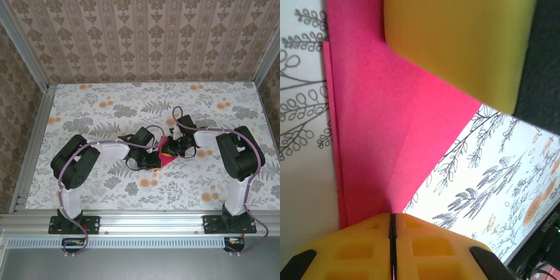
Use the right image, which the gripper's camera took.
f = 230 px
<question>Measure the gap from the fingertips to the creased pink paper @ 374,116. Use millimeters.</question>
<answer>48 millimeters.</answer>
